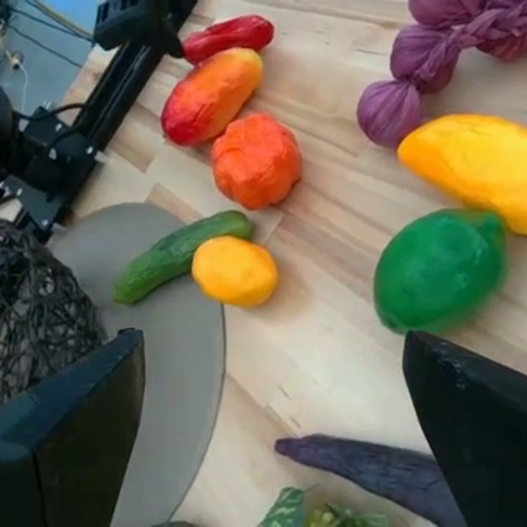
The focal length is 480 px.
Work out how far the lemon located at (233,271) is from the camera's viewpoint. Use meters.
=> It's roughly 0.36 meters from the lens.
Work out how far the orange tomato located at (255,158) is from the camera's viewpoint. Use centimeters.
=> 38 centimeters, roughly.
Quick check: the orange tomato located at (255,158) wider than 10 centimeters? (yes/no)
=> no
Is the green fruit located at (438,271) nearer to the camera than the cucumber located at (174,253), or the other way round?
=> The green fruit is nearer.
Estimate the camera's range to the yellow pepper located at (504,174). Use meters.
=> Roughly 0.27 meters.
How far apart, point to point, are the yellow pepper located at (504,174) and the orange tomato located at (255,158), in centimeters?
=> Around 18 centimeters, point to point.
